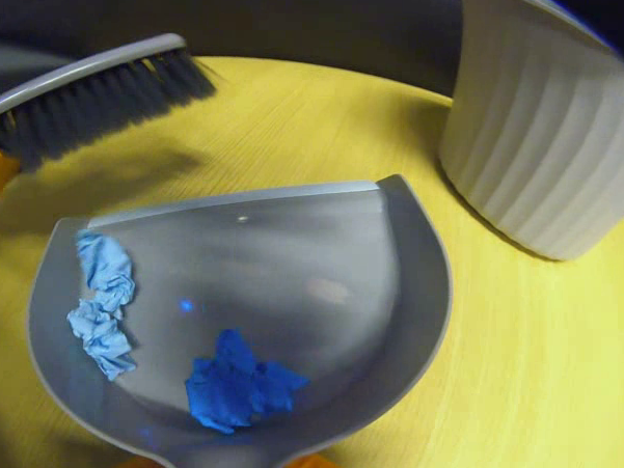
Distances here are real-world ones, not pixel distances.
The segment joining the spot at (325,92) and the spot at (215,308) has a length of 33.3 cm.
The spot at (216,244) and the spot at (260,145) sit about 13.5 cm from each other.
From the camera, the spot at (216,244) is more distant than the spot at (154,356) by 3.5 cm.
The distance between the lens and the spot at (260,145) is 27.4 cm.
The range from the camera to the spot at (325,92) is 37.7 cm.
The spot at (264,220) lies at a distance from the spot at (154,356) of about 10.3 cm.
From where the picture was taken, the spot at (363,122) is about 32.3 cm away.
The spot at (215,308) sits 15.8 cm from the camera.
